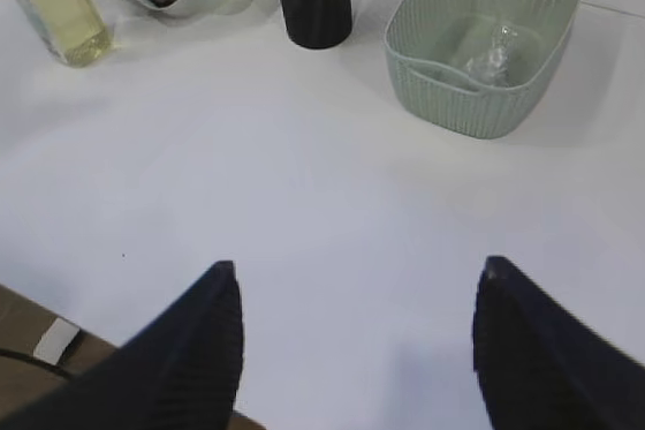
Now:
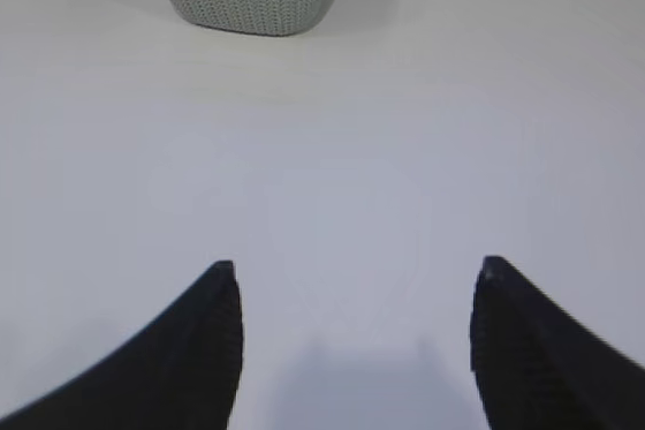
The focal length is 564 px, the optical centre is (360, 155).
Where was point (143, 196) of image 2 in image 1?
[343, 259]
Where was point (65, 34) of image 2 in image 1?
[310, 101]
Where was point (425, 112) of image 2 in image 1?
[593, 245]
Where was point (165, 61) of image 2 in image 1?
[380, 142]
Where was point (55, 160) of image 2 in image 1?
[288, 211]
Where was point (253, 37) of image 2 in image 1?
[455, 134]
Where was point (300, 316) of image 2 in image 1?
[442, 402]
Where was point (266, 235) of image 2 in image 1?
[429, 322]
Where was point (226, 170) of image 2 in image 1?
[409, 254]
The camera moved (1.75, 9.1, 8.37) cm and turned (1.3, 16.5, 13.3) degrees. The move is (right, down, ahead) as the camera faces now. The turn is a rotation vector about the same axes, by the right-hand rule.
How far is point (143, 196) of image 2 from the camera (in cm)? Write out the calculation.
Match in image 1: (343, 259)
Lens distortion: small
Corrected for the turn = (343, 259) rotated by (-1.3, -16.5, -13.3) degrees = (203, 298)
Shift in y = 298 − 196 = 102 px
Pixels from centre = 298 − 155 = 143 px
Depth = (focal length × move down − pixels from centre × move ahead) ÷ shift = (564 × 9.1 − 143 × 8.37) ÷ 102 = (5132.4 − 1196.91) ÷ 102 = 3935.49 ÷ 102 = 38.6 cm
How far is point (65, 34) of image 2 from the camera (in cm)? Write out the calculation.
Match in image 1: (310, 101)
Lens distortion: small
Corrected for the turn = (310, 101) rotated by (-1.3, -16.5, -13.3) degrees = (128, 144)
Shift in y = 144 − 34 = 110 px
Pixels from centre = 144 − 155 = -11 px
Depth = (focal length × move down − pixels from centre × move ahead) ÷ shift = (564 × 9.1 − (-11) × 8.37) ÷ 110 = (5132.4 − (-92.07)) ÷ 110 = 5224.47 ÷ 110 = 47.5 cm
